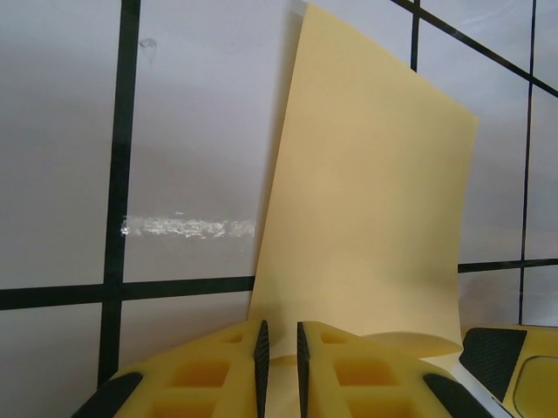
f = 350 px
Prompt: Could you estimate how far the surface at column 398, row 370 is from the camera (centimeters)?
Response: Close to 6.4 cm.

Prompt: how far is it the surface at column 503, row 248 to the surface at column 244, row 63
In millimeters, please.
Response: Around 157 mm.

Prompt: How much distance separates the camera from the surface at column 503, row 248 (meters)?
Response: Estimated at 0.171 m.

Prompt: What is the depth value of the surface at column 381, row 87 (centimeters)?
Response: I'd say 12.0 cm.

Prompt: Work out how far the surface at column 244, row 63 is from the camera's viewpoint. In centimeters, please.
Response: Roughly 9.2 cm from the viewpoint.

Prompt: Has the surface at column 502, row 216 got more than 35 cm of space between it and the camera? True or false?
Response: false

